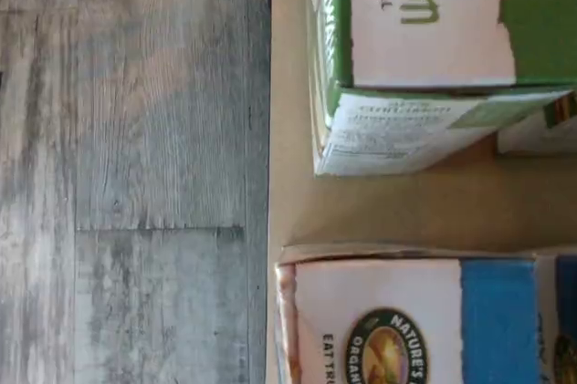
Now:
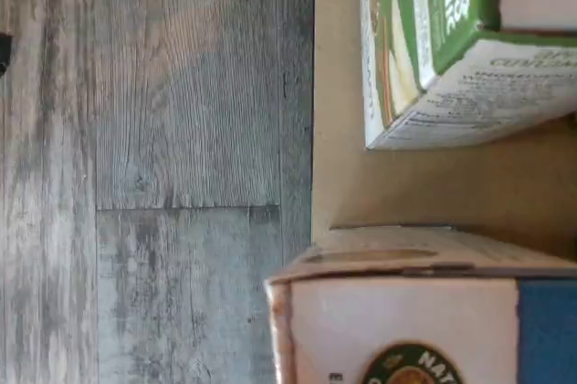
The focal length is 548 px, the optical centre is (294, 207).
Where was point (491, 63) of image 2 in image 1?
[361, 109]
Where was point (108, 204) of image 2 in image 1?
[86, 225]
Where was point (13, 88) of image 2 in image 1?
[2, 118]
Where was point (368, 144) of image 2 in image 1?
[315, 171]
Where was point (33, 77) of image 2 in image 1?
[20, 110]
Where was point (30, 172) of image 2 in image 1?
[15, 196]
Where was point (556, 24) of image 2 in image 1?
[393, 83]
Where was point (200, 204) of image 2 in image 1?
[171, 226]
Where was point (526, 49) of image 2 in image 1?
[376, 100]
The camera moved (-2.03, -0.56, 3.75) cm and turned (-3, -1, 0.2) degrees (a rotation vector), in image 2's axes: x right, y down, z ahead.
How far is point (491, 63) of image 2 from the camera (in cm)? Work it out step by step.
Same point in image 1: (361, 109)
Lens distortion: small
With the camera's turn undone = (361, 109) rotated by (3, 1, -0.2) degrees = (371, 79)
Shift in x = 371 − 491 = -120 px
Pixels from centre = 371 − 294 = 77 px
Depth = (focal length × move right − pixels from centre × move ahead) / shift = (548 × (-2.03) − 77 × 3.75) / (-120) = (-1112.44 − 288.75) / (-120) = -1401.19 / (-120) = 11.7 cm
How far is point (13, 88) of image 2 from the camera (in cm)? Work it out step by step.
Same point in image 1: (2, 118)
Lens distortion: small
With the camera's turn undone = (2, 118) rotated by (3, 1, -0.2) degrees = (11, 90)
Shift in x = 11 − 13 = -2 px, too small to triangulate
Depth ≈ 40.3 cm
